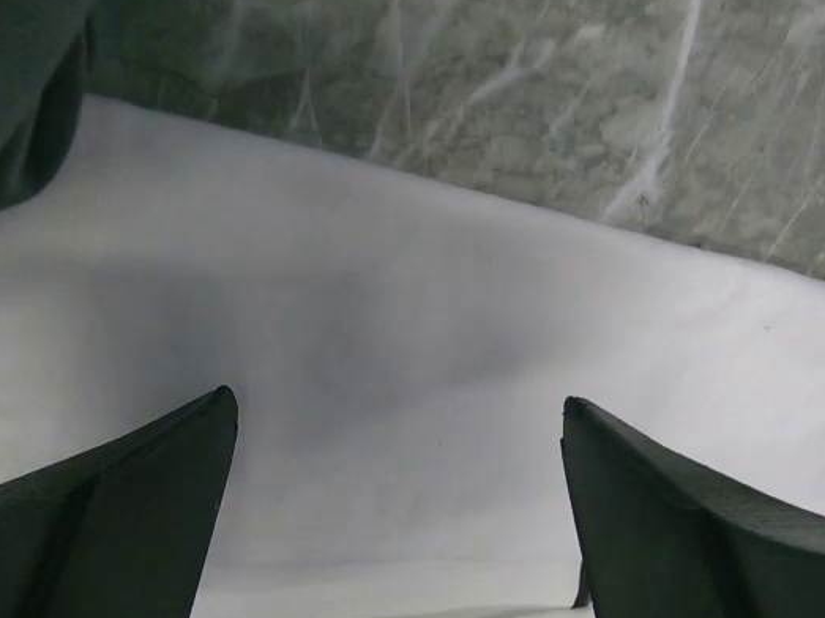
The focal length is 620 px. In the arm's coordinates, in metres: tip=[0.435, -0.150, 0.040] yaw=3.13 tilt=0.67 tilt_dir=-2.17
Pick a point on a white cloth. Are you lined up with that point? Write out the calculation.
White cloth: pixel (403, 325)
Spot straight below the gripper: (362, 371)
Gap right in the picture: about 0.012 m
Gap up in the picture: about 0.012 m
Picture right, in the arm's axes = (cos(yaw), sin(yaw)) = (cos(3.13), sin(3.13)) = (-1.000, 0.012)
Picture up, in the arm's axes = (-sin(yaw), cos(yaw)) = (-0.012, -1.000)
Move = gap right * picture right + gap up * picture up = 0.012 * (-1.000, 0.012) + 0.012 * (-0.012, -1.000) = (-0.012, -0.012) m
Target = tip + move = (0.435, -0.150) + (-0.012, -0.012) = (0.423, -0.162) m
Distance to move = sqrt((-0.012)^2 + (-0.012)^2) = 0.017 m
Lined up (within 0.02 m)? 0.017 < 0.02, so yes
